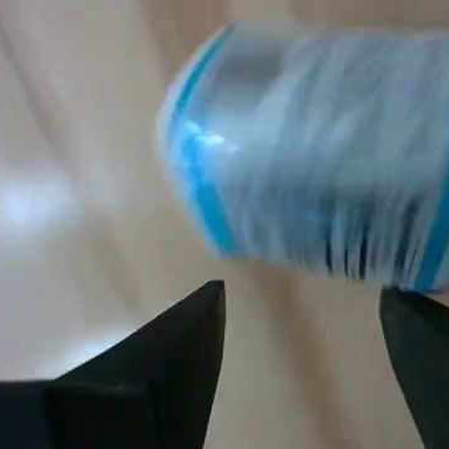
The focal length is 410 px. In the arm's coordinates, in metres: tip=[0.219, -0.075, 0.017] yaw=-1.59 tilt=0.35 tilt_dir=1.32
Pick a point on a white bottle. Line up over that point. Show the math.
White bottle: pixel (366, 175)
Going straight down, the gripper lands at: (328, 261)
Offset right in the picture ~ 0.016 m
Offset up in the picture ~ 0.037 m
Picture right, in the arm's axes = (cos(yaw), sin(yaw)) = (cos(-1.59), sin(-1.59)) = (-0.019, -1.000)
Picture up, in the arm's axes = (-sin(yaw), cos(yaw)) = (1.000, -0.019)
Move = offset right * picture right + offset up * picture up = 0.016 * (-0.019, -1.000) + 0.037 * (1.000, -0.019) = (0.037, -0.017) m
Goal = tip + move = (0.219, -0.075) + (0.037, -0.017) = (0.256, -0.092) m
Distance to move = sqrt(0.037**2 + (-0.017)**2) = 0.041 m
Lined up already (within 0.02 m)? 0.041 >= 0.02, so no
